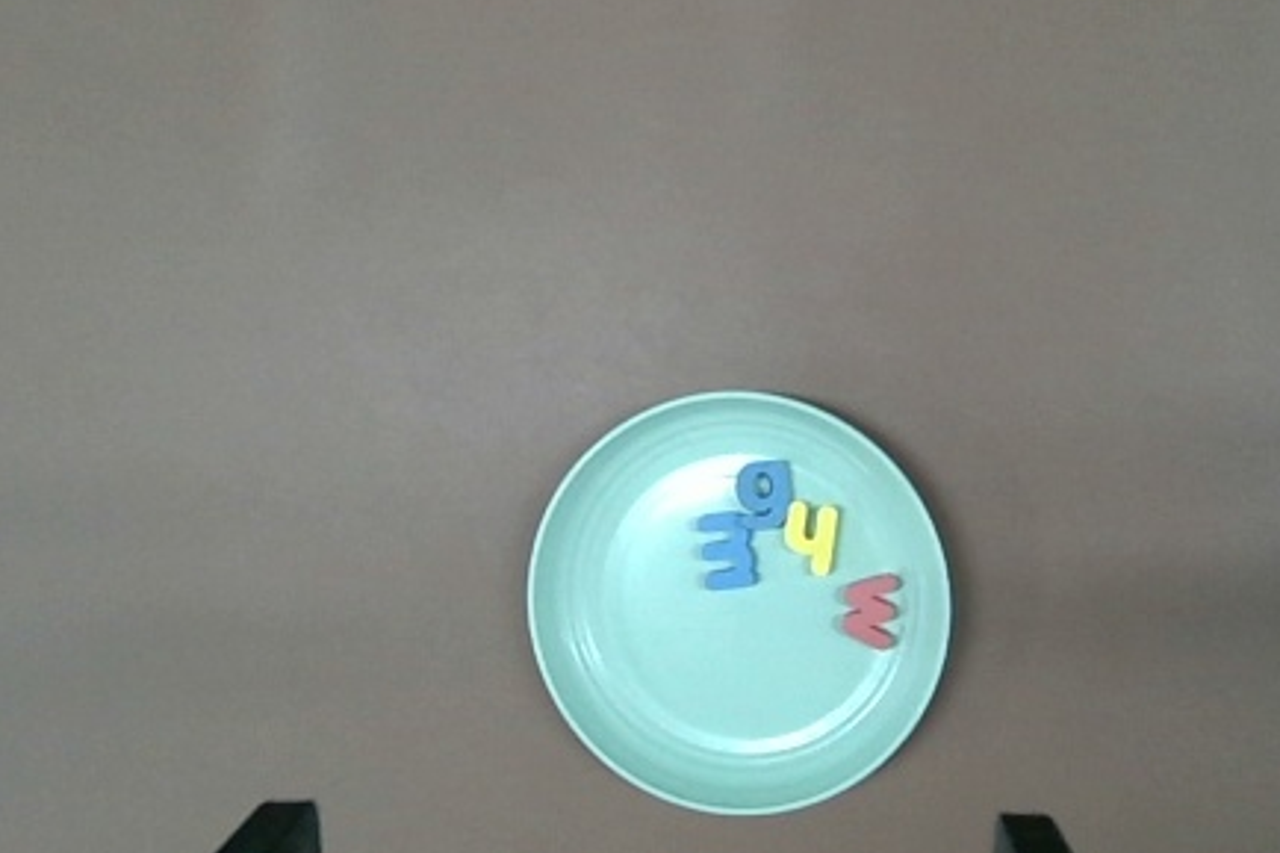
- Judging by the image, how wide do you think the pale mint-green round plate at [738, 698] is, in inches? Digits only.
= 7.8
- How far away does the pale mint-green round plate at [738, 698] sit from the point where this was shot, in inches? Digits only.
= 21.9
